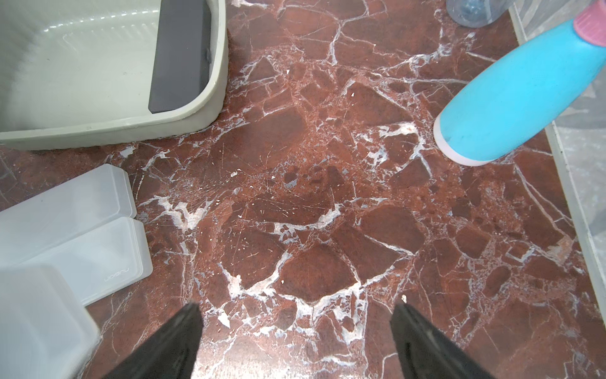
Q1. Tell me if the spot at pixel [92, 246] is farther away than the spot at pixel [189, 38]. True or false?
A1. False

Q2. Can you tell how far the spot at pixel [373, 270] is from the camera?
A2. 24.3 cm

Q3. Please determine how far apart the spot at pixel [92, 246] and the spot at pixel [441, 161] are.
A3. 42.9 cm

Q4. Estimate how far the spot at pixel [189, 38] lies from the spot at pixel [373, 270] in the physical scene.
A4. 38.0 cm

